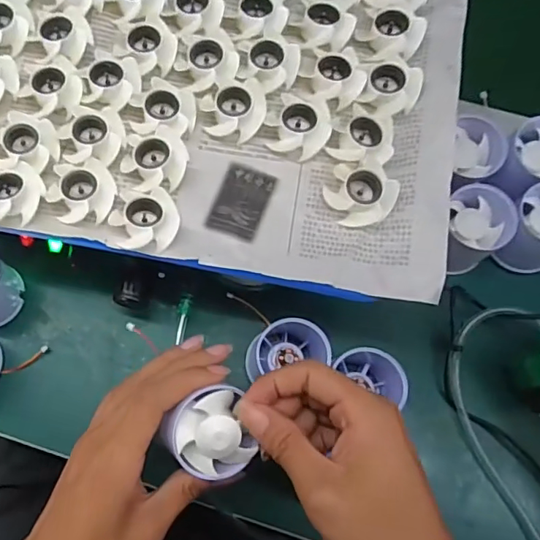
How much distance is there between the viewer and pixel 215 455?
26.1cm

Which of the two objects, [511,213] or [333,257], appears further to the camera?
[511,213]

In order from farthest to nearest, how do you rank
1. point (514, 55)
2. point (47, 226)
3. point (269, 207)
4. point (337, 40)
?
point (514, 55) > point (337, 40) > point (269, 207) > point (47, 226)

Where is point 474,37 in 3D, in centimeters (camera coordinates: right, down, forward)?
(38.1, -44.0, 111.7)

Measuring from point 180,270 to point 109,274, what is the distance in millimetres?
57

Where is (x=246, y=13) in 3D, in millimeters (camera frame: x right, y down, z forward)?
(-20, -178, 382)

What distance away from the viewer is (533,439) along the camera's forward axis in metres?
0.40

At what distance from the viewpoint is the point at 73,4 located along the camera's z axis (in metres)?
0.36

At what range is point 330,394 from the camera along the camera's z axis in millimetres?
254

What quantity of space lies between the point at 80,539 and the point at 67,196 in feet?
0.67

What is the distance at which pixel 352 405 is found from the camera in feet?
0.80

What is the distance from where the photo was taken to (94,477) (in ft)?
0.80

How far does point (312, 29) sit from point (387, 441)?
28.5 cm

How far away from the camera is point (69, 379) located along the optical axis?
14.80 inches

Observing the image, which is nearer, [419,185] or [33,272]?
[419,185]

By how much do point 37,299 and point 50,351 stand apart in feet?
0.15

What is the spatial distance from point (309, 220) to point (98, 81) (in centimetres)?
17.4

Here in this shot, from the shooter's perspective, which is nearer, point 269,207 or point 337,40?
point 269,207

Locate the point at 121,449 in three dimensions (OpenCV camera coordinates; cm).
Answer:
(-7.6, 9.2, 24.4)

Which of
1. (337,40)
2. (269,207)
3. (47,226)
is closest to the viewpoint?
(47,226)

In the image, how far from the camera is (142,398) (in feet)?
0.83

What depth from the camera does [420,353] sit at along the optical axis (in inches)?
16.32

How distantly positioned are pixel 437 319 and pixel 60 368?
0.968 ft
